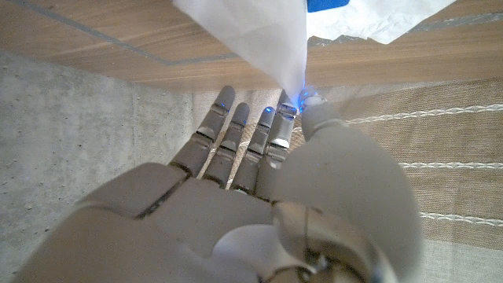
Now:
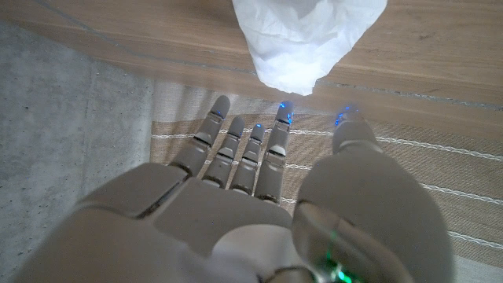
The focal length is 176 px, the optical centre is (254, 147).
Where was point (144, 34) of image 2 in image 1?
[172, 23]
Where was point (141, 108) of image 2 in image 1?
[182, 126]
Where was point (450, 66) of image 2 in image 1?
out of view
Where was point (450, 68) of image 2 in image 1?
out of view
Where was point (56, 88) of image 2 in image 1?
[104, 120]
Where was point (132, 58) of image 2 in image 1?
[166, 70]
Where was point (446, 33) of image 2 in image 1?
out of view
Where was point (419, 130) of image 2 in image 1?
out of view
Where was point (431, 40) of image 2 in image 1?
out of view
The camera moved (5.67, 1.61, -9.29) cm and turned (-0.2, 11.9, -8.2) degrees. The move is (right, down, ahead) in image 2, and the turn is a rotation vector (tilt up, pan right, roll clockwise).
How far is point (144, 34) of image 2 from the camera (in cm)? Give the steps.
Same point in image 1: (172, 23)
Lens distortion: small, but non-square pixels can throw off triangulation
Depth by eye ≈ 26.4 cm
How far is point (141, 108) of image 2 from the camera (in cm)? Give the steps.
Same point in image 1: (182, 126)
Lens distortion: small
Without the rotation = (182, 126) rotated by (0.2, -11.9, 8.2) degrees = (139, 109)
Parallax in x = 139 - 141 = -2 px, too small to triangulate
Depth by eye ≈ 69.3 cm
